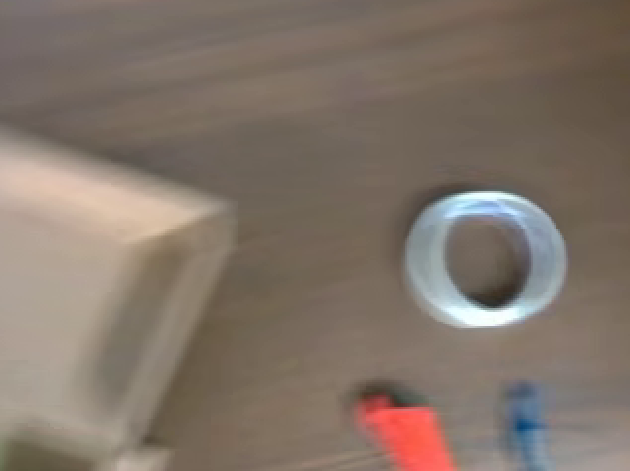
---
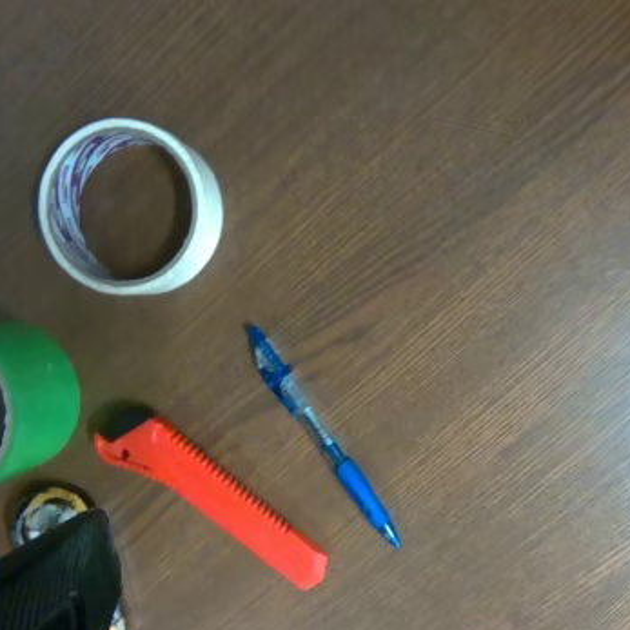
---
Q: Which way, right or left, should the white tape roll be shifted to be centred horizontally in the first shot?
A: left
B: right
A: A
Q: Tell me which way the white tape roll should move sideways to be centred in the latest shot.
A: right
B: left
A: A
